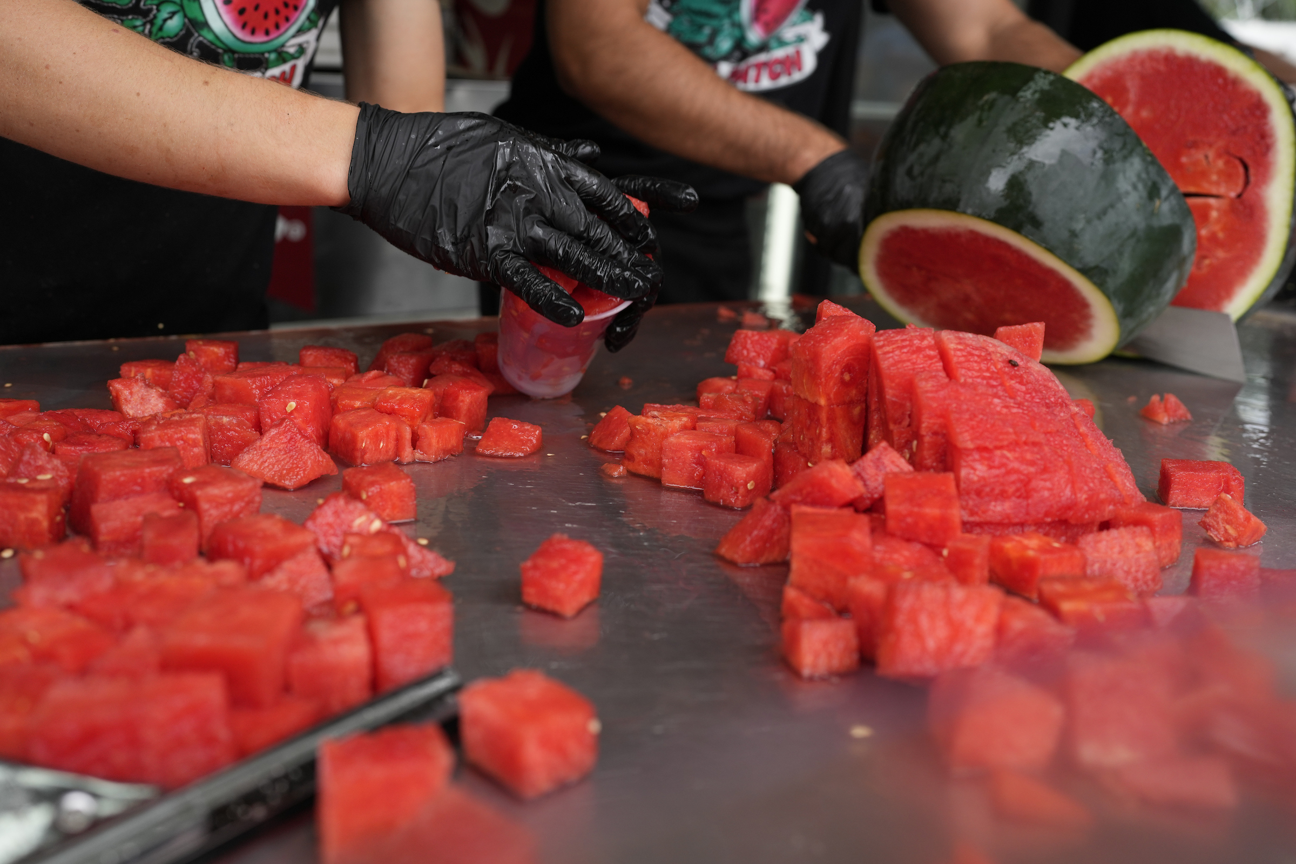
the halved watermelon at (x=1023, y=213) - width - 23 cm
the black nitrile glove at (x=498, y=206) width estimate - 10 cm
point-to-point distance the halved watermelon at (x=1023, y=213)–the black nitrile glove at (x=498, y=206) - 36 cm
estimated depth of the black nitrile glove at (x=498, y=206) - 85 cm
